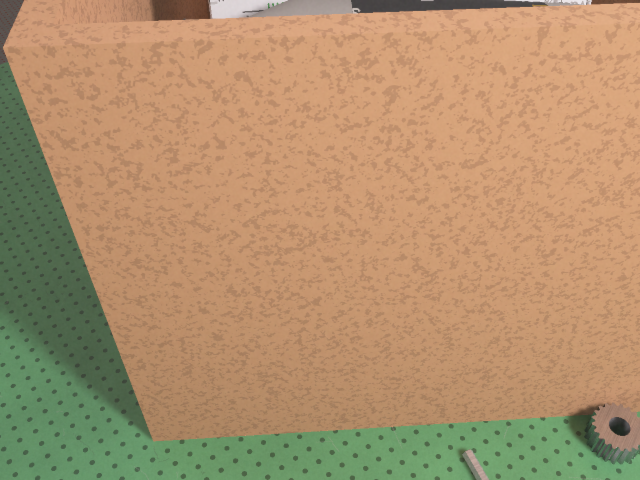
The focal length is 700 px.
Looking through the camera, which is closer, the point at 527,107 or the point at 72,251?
the point at 527,107

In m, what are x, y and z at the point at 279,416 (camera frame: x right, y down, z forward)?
(-0.019, 0.085, 0.335)

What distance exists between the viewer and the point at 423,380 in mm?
319

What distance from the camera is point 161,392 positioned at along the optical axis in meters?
0.312

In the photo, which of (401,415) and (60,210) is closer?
(401,415)

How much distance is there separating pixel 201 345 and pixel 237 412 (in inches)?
2.25

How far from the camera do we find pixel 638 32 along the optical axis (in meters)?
0.192

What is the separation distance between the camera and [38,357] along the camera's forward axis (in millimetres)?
378

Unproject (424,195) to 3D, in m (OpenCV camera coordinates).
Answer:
(0.035, -0.015, 0.233)

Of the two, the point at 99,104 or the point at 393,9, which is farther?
the point at 393,9

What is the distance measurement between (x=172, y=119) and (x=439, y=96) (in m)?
0.078

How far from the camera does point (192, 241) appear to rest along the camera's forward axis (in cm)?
24.2

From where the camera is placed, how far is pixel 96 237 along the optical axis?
0.238 metres

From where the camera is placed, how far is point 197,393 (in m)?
0.315

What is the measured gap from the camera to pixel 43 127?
20.3cm

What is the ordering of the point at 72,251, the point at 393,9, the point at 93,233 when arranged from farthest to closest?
the point at 72,251 → the point at 393,9 → the point at 93,233

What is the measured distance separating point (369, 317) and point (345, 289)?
2.1cm

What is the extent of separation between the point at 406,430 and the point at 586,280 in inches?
4.93

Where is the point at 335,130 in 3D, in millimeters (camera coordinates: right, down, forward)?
(5, -33, 211)

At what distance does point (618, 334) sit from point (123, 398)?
0.792 ft

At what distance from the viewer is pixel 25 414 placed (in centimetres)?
35.5

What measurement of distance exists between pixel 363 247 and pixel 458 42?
0.085m

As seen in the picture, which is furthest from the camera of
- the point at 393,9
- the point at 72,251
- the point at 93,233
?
the point at 72,251
